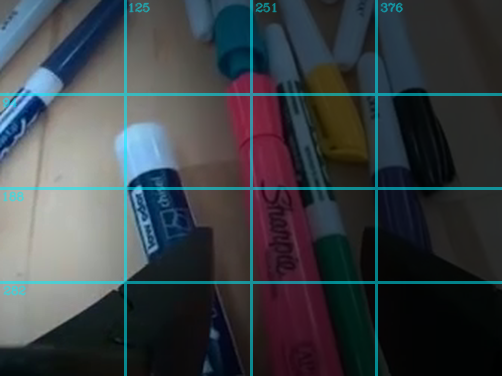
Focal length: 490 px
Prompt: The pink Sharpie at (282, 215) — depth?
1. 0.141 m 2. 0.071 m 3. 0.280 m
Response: 1.

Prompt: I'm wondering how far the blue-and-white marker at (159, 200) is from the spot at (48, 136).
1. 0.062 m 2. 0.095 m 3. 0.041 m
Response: 1.

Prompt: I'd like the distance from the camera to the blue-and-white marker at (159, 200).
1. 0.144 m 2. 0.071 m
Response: 1.

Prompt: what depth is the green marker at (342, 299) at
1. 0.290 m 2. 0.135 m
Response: 2.

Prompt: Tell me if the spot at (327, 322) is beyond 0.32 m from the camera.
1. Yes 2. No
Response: 2.

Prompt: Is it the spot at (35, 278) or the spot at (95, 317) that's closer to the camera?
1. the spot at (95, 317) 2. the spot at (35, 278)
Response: 1.

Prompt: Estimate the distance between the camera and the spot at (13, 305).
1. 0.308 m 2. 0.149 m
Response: 2.

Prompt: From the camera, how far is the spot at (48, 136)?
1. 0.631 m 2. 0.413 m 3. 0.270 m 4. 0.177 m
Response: 4.

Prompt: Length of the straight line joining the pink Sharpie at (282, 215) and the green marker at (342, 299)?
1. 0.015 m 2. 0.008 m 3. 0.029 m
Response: 3.

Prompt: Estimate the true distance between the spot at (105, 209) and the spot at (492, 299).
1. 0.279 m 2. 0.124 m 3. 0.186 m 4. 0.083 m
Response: 2.

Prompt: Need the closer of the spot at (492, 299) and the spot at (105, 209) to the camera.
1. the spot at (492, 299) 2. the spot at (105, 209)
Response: 1.

